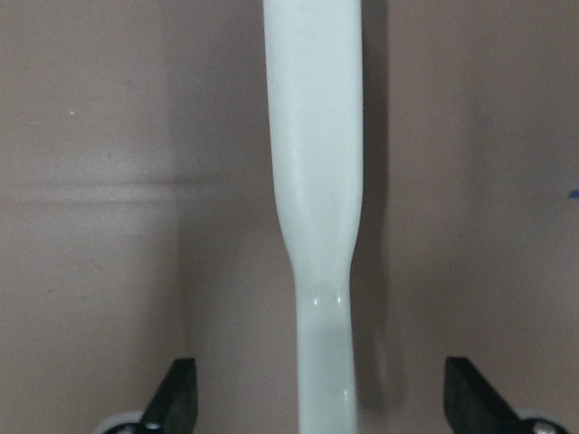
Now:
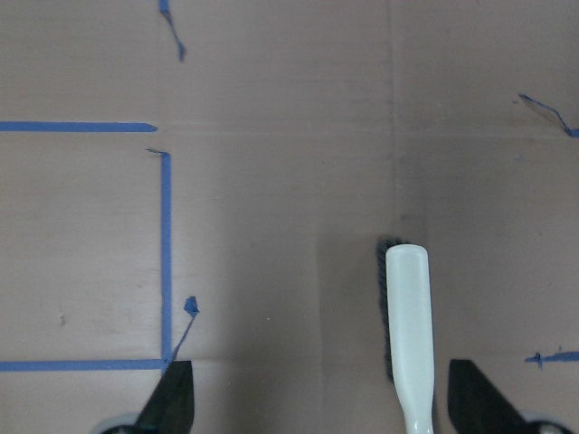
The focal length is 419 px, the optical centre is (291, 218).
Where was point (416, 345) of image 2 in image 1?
[324, 132]
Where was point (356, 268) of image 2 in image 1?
[239, 16]
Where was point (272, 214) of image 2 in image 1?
out of view
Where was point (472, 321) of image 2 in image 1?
[469, 122]
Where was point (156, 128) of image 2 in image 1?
out of view
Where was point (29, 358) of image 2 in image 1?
out of view
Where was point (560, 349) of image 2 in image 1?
out of view
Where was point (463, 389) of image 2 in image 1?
on the gripper
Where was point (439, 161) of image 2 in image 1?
out of view
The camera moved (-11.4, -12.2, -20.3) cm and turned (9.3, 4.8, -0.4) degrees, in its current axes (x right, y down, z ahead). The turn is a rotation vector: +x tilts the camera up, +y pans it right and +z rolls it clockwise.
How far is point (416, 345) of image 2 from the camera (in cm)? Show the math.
Match in image 1: (324, 132)
Lens distortion: small
Corrected for the turn = (324, 132) rotated by (-9.3, -4.8, 0.4) degrees = (289, 201)
Parallax in y = 201 − 345 = -144 px
Pixels from centre = 201 − 218 = -17 px
Depth = (focal length × move down − pixels from centre × move ahead) ÷ parallax = (419 × (-12.2) − (-17) × (-20.3)) ÷ (-144) = (-5111.8 − 345.1) ÷ (-144) = -5456.9 ÷ (-144) = 37.9 cm
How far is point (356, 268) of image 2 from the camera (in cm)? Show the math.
Match in image 1: (239, 16)
Lens distortion: small
Corrected for the turn = (239, 16) rotated by (-9.3, -4.8, 0.4) degrees = (208, 92)
Parallax in y = 92 − 268 = -176 px
Pixels from centre = 92 − 218 = -126 px
Depth = (focal length × move down − pixels from centre × move ahead) ÷ parallax = (419 × (-12.2) − (-126) × (-20.3)) ÷ (-176) = (-5111.8 − 2557.8) ÷ (-176) = -7669.6 ÷ (-176) = 43.6 cm
